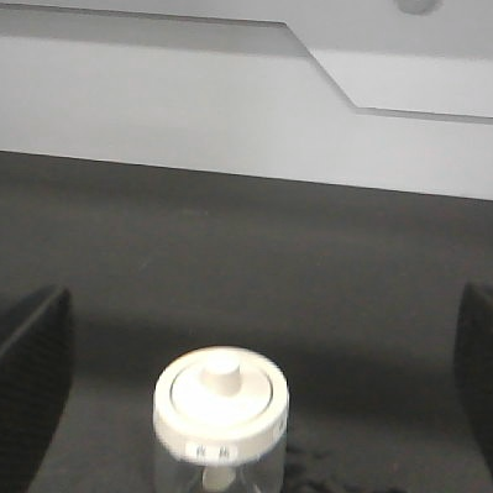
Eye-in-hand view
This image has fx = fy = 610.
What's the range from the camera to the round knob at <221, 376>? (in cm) About 36.0 centimeters
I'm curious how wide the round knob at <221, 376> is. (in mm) About 23 millimeters
